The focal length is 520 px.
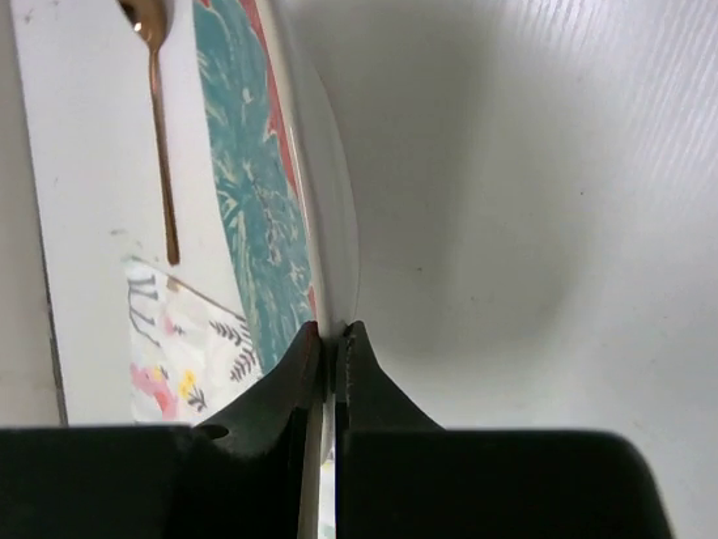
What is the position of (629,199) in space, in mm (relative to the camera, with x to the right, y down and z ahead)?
(114, -30, 218)

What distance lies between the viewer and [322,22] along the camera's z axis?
0.268 meters

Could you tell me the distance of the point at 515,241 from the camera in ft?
0.821

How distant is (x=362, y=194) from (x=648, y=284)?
0.147 meters

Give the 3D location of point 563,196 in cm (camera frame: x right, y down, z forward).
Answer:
(9.2, -3.3, 23.2)

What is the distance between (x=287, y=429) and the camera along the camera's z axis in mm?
76

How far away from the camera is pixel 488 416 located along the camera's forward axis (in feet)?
0.955

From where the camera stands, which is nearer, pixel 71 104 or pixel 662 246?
pixel 662 246

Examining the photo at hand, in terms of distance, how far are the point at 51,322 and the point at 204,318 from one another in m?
0.290

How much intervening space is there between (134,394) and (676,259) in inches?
18.78

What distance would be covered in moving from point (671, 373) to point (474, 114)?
0.148 meters

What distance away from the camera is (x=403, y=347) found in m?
0.307

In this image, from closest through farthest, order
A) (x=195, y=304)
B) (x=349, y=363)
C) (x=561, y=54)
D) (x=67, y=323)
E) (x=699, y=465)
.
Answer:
1. (x=349, y=363)
2. (x=561, y=54)
3. (x=699, y=465)
4. (x=195, y=304)
5. (x=67, y=323)

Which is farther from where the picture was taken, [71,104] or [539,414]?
[71,104]

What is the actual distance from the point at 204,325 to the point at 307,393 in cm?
33.1

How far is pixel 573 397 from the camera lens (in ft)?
0.854

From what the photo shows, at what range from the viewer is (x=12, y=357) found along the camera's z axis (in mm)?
564

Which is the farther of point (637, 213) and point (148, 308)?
point (148, 308)

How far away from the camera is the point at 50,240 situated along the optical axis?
50.7 centimetres

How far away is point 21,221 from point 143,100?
9.90 inches

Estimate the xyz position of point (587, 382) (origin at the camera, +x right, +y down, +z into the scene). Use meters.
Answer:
(0.112, 0.055, 0.253)

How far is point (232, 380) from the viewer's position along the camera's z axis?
40.8 cm

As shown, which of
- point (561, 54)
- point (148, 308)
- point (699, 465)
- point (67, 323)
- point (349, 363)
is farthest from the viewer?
point (67, 323)
